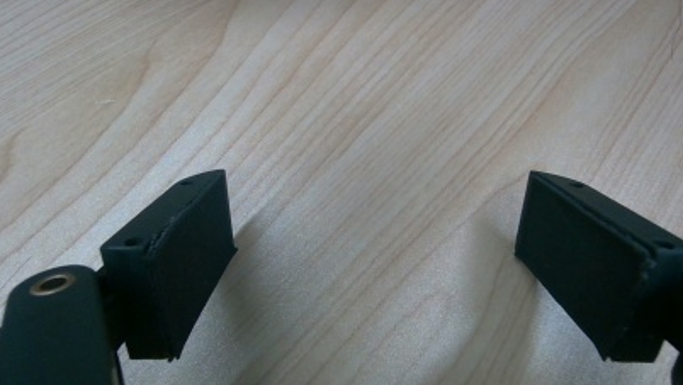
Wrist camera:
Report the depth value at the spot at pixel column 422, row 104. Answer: Roughly 0.123 meters
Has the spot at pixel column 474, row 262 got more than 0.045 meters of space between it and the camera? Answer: Yep
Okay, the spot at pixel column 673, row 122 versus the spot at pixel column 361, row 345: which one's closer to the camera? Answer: The spot at pixel column 361, row 345
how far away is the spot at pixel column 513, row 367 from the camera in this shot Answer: Roughly 0.088 meters
